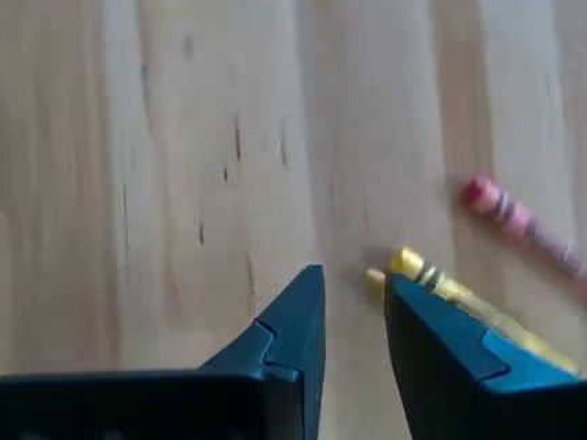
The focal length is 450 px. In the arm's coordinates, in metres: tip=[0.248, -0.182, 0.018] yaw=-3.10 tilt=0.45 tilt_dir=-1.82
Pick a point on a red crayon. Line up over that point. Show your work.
Red crayon: pixel (562, 259)
Where the gripper would land: (343, 280)
Error right in the picture ≈ 0.074 m
Error up in the picture ≈ 0.006 m
Picture right, in the arm's axes = (cos(yaw), sin(yaw)) = (cos(-3.10), sin(-3.10)) = (-0.999, -0.042)
Picture up, in the arm's axes = (-sin(yaw), cos(yaw)) = (0.042, -0.999)
Move = error right × picture right + error up × picture up = 0.074 × (-0.999, -0.042) + 0.006 × (0.042, -0.999) = (-0.074, -0.009) m
New position = tip + move = (0.248, -0.182) + (-0.074, -0.009) = (0.174, -0.191) m
Distance to move = √((-0.074)² + (-0.009)²) = 0.075 m
Lined up before moving (within 0.02 m)? 0.075 ≥ 0.02, so no
